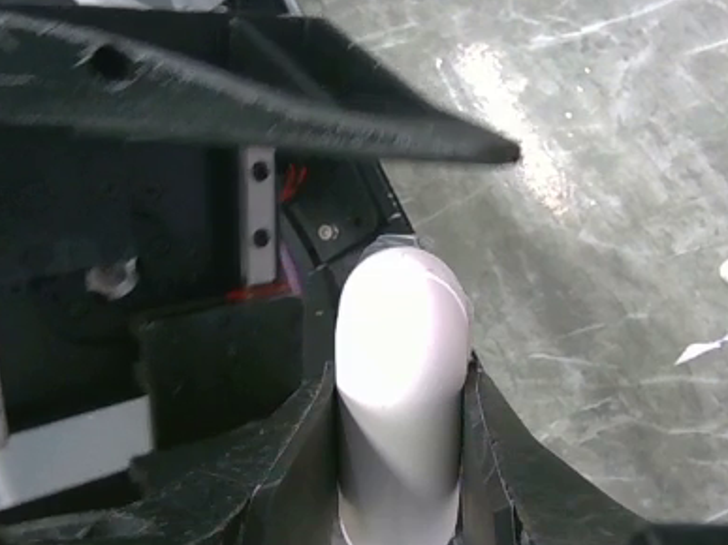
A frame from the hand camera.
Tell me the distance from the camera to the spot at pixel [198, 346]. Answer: 8.2 in
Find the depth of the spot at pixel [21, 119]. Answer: 5.9 in
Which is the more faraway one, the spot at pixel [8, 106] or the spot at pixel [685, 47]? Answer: the spot at pixel [685, 47]
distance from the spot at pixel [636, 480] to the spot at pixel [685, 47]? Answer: 9.3 in
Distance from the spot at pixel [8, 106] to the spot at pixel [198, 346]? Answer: 3.3 in
